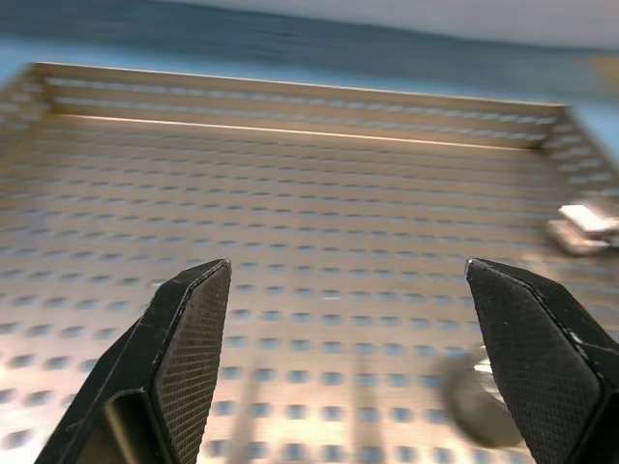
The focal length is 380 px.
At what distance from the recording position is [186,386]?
6.8 centimetres

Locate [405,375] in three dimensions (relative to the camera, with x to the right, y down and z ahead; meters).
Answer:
(0.048, 0.066, 0.176)

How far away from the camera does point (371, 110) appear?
0.305 metres

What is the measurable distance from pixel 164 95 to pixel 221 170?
0.279 ft

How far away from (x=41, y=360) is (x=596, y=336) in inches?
8.01

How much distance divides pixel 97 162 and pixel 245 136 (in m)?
0.108

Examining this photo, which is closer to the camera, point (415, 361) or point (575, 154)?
point (415, 361)

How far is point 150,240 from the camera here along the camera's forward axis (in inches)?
8.80

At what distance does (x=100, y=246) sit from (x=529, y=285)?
216 mm

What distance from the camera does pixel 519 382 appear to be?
7.7cm

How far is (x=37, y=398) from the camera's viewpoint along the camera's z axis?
0.525 ft

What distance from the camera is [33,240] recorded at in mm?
219

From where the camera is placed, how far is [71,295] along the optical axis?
0.195 metres

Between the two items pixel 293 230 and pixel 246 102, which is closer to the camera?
pixel 293 230

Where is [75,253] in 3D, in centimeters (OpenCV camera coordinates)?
(-12.8, 1.1, 21.4)

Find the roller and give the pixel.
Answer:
(480, 402)

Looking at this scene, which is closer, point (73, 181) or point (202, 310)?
point (202, 310)

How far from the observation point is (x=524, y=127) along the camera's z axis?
1.033 ft
